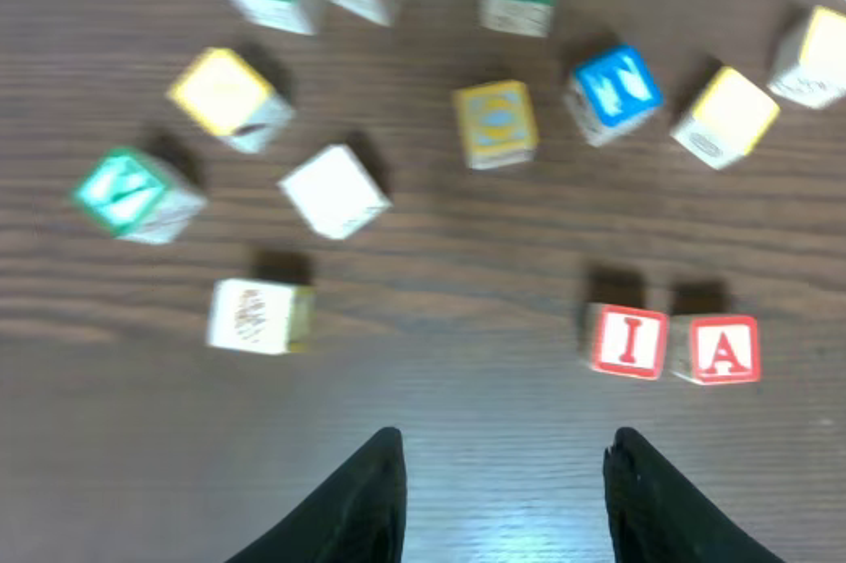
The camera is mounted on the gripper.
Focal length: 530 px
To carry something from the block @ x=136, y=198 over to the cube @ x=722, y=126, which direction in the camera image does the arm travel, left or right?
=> Right
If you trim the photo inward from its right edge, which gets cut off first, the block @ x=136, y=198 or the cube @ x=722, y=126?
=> The cube
